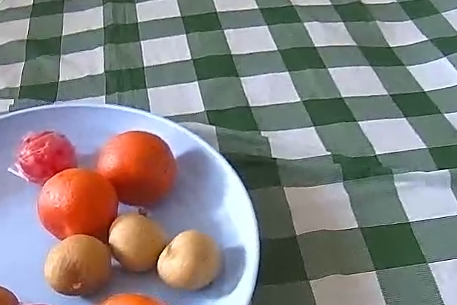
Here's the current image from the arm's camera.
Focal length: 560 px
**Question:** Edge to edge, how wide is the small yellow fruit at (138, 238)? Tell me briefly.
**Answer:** Something like 25 millimetres.

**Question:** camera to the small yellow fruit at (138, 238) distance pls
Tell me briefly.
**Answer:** Estimated at 243 millimetres.

